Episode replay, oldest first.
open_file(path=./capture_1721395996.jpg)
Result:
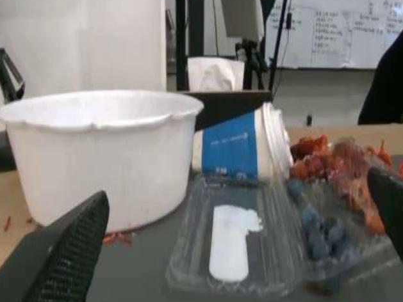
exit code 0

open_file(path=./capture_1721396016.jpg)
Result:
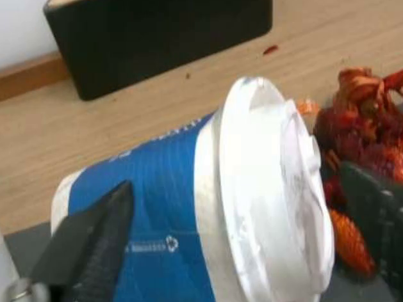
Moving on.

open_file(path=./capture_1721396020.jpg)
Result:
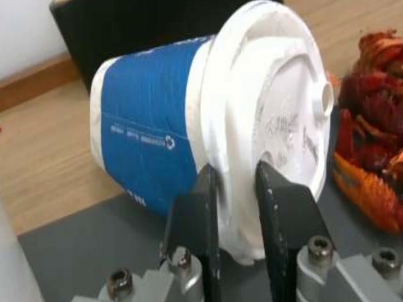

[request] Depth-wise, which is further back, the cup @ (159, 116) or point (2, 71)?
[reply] point (2, 71)
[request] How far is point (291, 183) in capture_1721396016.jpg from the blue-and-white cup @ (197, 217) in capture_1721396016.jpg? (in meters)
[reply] 0.04 metres
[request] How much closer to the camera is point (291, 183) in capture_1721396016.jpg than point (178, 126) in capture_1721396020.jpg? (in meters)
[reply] 0.03 metres
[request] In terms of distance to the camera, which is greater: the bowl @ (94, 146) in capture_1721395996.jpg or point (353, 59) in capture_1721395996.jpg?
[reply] point (353, 59) in capture_1721395996.jpg
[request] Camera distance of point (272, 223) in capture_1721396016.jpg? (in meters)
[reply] 0.11 metres
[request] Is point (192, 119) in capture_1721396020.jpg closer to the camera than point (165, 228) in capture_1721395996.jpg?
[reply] yes
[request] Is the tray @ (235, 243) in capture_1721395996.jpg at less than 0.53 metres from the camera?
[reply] yes
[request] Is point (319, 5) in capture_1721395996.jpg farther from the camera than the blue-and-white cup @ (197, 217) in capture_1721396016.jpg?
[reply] yes
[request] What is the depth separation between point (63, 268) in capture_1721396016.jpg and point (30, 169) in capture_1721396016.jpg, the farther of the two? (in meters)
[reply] 0.19 metres
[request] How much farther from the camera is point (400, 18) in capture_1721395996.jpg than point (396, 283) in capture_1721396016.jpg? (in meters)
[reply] 2.62 metres
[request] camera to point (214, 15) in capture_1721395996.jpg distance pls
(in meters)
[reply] 2.48 metres
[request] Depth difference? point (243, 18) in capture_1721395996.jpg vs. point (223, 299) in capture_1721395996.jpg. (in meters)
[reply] 1.14 metres
